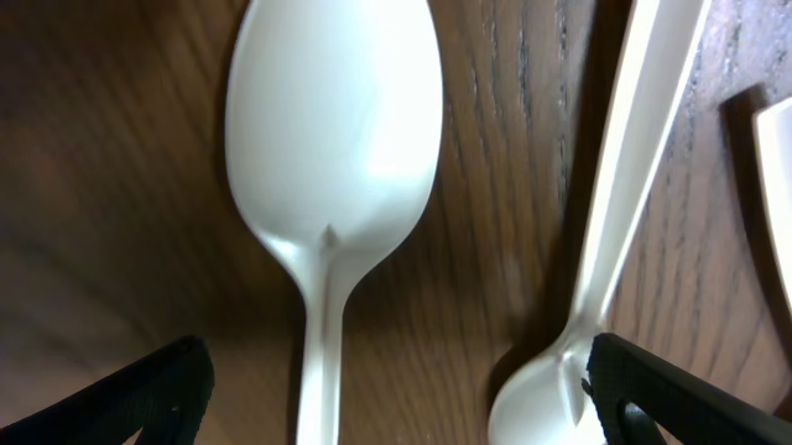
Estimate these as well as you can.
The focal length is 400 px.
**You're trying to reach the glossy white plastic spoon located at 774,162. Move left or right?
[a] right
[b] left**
[a] right

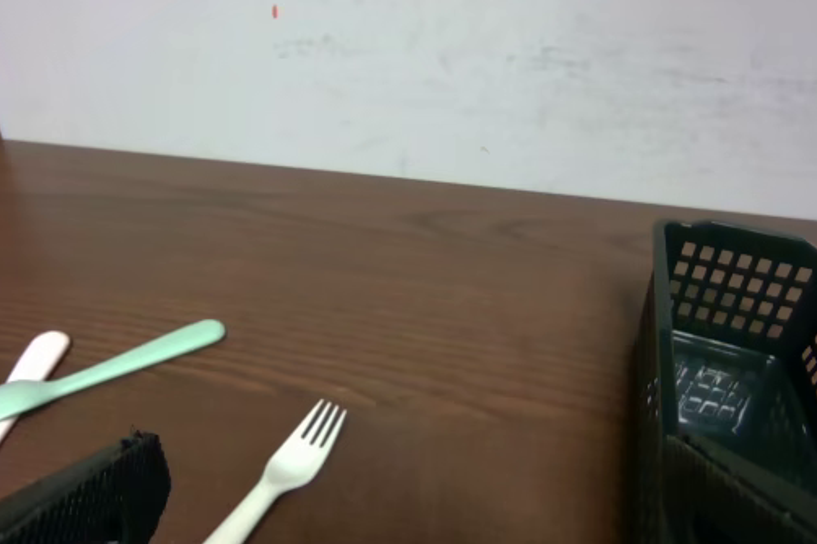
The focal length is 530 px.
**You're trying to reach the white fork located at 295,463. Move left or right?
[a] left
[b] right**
[a] left

